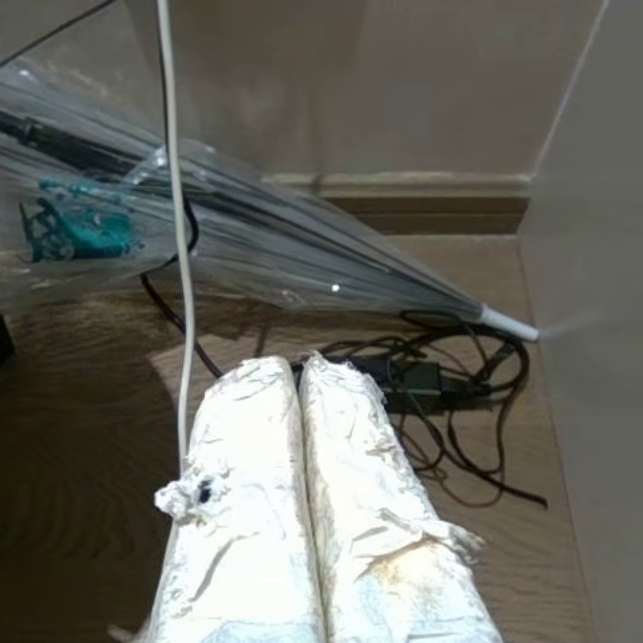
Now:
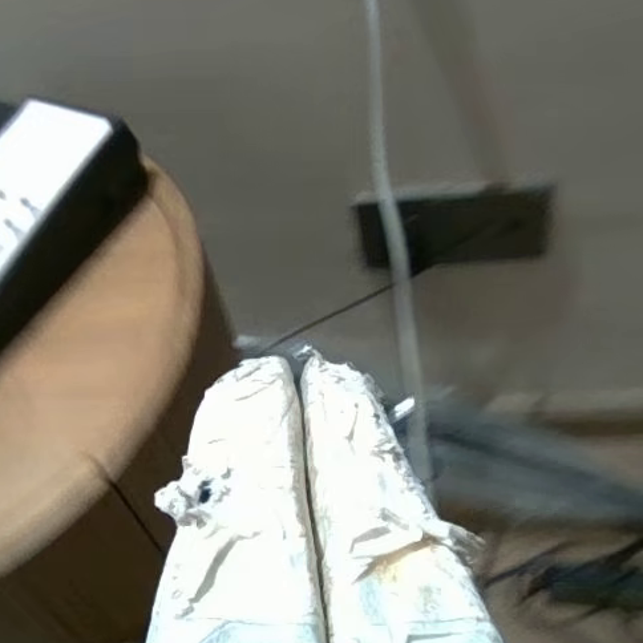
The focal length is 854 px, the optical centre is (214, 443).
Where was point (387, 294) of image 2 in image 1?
[140, 5]
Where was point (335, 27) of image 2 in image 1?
out of view
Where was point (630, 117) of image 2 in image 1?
out of view
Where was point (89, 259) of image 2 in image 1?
out of view
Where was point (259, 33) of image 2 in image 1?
out of view
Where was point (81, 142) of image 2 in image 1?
out of view
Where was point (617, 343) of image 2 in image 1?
[410, 96]
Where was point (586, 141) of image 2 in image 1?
out of view
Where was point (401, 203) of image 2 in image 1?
out of view
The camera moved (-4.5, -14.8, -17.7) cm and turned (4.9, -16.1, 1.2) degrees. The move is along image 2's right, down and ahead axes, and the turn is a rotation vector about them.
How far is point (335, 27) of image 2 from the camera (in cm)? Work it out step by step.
Match in image 1: out of view, so can't triangulate
Estimated depth ≈ 62.2 cm
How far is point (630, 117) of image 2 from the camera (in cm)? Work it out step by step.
Match in image 1: out of view, so can't triangulate
Estimated depth ≈ 64.7 cm
